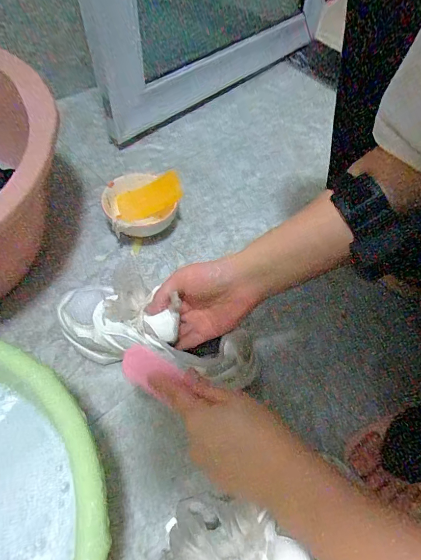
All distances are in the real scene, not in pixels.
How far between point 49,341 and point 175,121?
50.4 cm

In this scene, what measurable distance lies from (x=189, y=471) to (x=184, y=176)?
1.594 ft

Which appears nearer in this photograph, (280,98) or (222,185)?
(222,185)

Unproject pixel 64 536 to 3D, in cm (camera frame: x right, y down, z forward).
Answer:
(-12.1, 21.3, 27.7)

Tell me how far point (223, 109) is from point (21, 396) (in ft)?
2.263

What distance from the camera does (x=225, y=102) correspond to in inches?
31.29

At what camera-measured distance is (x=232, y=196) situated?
63.2cm

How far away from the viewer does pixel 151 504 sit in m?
0.357

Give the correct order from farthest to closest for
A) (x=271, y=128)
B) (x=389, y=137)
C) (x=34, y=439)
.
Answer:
1. (x=271, y=128)
2. (x=34, y=439)
3. (x=389, y=137)

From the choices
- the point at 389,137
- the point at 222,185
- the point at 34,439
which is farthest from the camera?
the point at 222,185

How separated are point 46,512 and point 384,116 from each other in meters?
0.436

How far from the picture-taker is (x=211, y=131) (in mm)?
741

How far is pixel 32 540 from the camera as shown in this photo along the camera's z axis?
10.85 inches

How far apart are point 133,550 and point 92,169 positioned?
22.29 inches

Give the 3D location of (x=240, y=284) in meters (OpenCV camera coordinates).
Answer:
(0.030, 0.005, 0.342)

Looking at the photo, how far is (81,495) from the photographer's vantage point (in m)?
0.260

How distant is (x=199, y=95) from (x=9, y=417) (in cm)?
68.7

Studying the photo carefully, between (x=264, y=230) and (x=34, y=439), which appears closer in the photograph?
(x=34, y=439)

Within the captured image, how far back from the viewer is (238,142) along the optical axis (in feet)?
2.380

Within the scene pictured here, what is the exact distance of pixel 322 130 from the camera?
73.9cm

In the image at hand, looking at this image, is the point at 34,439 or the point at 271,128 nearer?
the point at 34,439

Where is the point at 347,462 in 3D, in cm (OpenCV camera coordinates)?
(10.2, 13.6, 24.3)

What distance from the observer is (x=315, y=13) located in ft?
2.896
